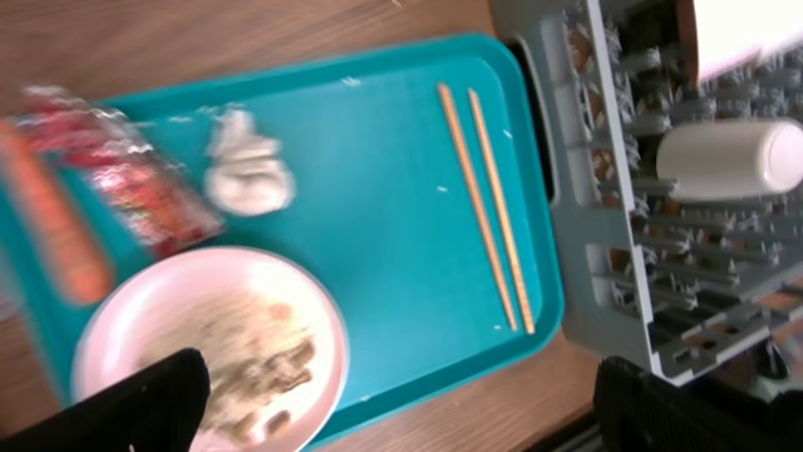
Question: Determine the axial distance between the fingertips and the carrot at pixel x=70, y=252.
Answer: 15.8 centimetres

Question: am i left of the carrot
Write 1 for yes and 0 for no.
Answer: 0

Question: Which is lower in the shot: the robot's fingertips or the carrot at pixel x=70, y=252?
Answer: the robot's fingertips

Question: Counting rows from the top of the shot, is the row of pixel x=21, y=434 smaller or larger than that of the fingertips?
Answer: larger

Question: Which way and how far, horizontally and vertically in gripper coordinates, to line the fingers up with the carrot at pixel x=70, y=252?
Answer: left by 21.7 centimetres, then down by 5.9 centimetres

